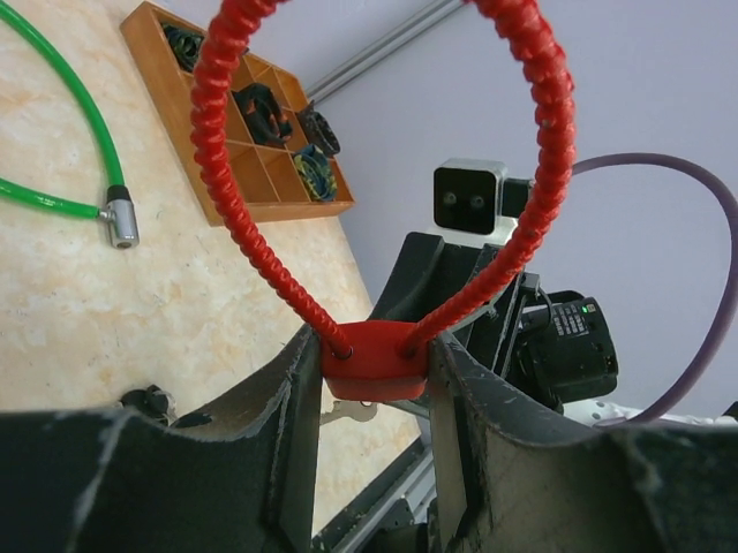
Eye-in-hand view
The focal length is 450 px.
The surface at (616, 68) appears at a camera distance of 0.70 m.
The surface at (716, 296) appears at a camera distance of 0.66 m.
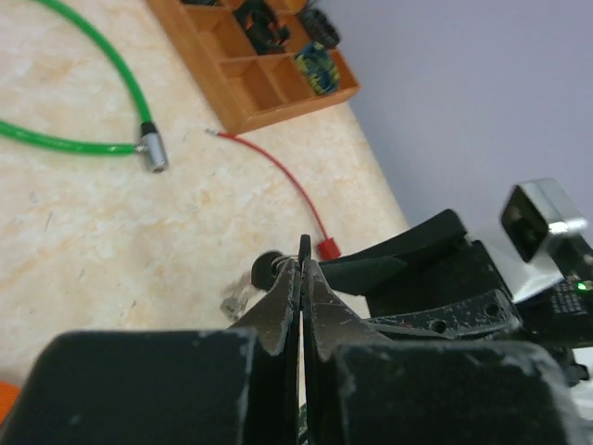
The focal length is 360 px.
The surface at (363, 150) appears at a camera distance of 0.74 m.
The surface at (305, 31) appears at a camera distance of 0.66 m.
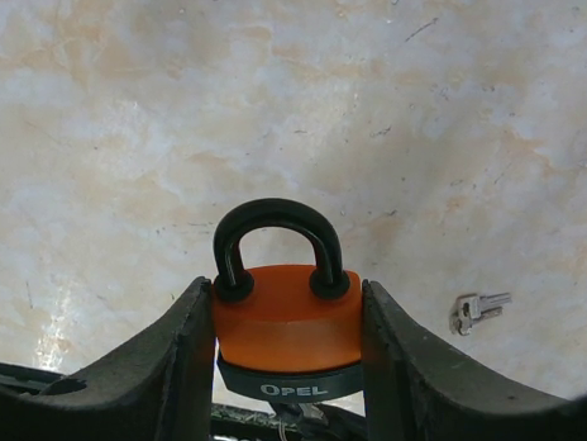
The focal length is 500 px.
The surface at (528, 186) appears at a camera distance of 0.31 m.
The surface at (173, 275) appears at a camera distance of 0.30 m.
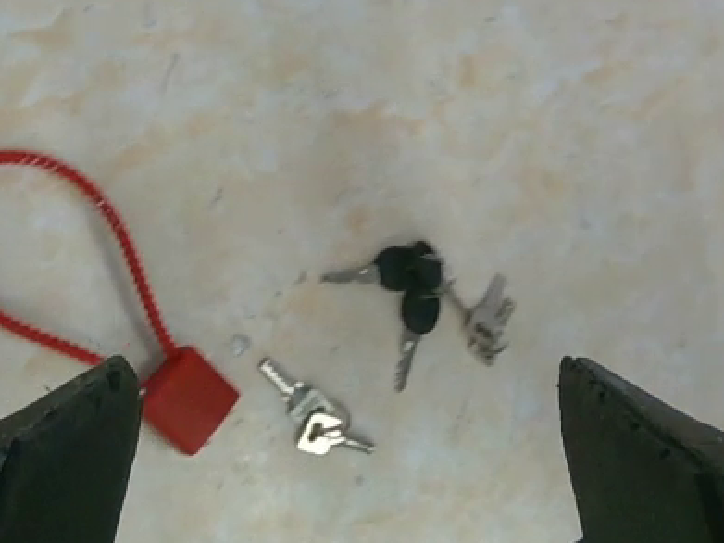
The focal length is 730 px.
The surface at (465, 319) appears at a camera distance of 0.39 m.
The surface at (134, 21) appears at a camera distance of 0.30 m.
